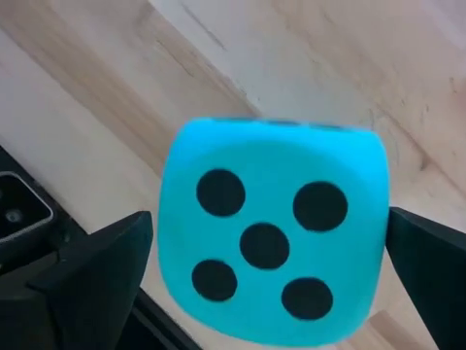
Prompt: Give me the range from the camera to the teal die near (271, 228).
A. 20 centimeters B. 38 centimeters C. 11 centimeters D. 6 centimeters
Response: C.

